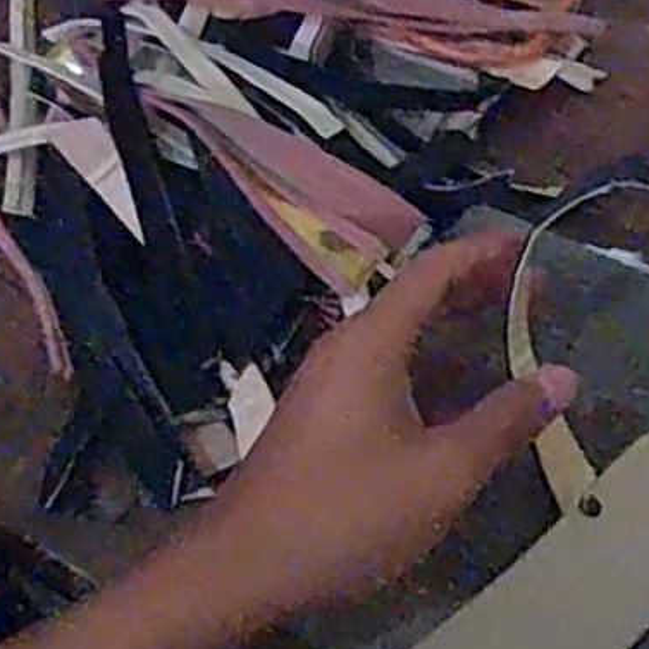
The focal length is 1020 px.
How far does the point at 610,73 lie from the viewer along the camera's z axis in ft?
1.715

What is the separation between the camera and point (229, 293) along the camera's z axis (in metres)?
0.444

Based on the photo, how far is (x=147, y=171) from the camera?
463mm

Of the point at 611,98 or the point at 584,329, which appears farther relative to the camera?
the point at 611,98

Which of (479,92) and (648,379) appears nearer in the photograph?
(648,379)

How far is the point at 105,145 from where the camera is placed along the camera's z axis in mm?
463

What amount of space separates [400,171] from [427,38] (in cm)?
8.9

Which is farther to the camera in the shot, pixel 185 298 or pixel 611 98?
pixel 611 98

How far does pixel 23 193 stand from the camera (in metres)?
0.472

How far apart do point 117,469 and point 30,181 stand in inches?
5.69

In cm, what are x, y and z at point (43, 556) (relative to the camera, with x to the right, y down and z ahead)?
(-11.0, 9.1, 41.4)

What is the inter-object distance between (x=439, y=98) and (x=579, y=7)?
0.101 m

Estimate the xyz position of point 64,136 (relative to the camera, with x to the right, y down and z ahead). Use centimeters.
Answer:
(-11.7, -8.5, 46.4)

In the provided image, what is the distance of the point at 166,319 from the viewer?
44.7cm

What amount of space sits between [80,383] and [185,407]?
1.95 inches

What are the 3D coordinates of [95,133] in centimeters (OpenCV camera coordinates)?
(-10.3, -8.6, 46.1)

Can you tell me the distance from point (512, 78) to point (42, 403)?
10.76 inches

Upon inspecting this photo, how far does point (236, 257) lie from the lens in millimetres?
445

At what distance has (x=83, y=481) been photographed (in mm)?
427

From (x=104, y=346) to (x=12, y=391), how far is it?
0.047 metres

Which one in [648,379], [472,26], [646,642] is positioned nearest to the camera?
[646,642]

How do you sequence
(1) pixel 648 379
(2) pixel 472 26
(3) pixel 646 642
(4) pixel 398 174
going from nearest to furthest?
(3) pixel 646 642 < (1) pixel 648 379 < (4) pixel 398 174 < (2) pixel 472 26

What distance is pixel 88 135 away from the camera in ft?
1.514
